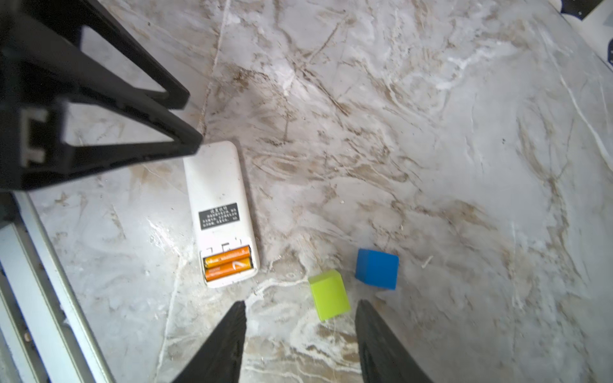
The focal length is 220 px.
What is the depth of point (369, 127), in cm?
26.2
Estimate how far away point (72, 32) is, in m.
0.115
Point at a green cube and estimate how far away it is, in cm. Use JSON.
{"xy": [329, 291], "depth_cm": 19.4}
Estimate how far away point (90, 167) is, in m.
0.108
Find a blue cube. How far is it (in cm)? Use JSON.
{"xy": [377, 265], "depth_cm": 20.2}
